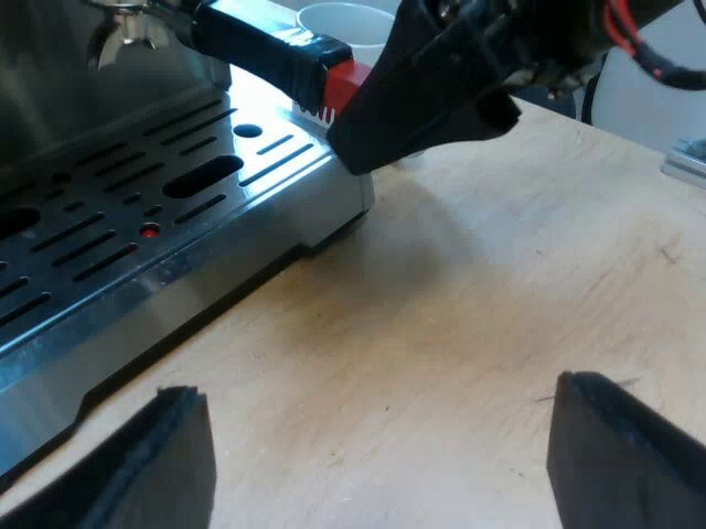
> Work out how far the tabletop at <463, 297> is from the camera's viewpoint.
419 millimeters
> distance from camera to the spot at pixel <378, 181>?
509 millimeters
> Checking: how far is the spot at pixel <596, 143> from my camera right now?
595 millimeters
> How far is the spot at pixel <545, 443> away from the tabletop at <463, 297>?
110 millimeters
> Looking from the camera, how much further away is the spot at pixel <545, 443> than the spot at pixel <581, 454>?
236 millimeters
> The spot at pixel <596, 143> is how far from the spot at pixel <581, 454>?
540 millimeters
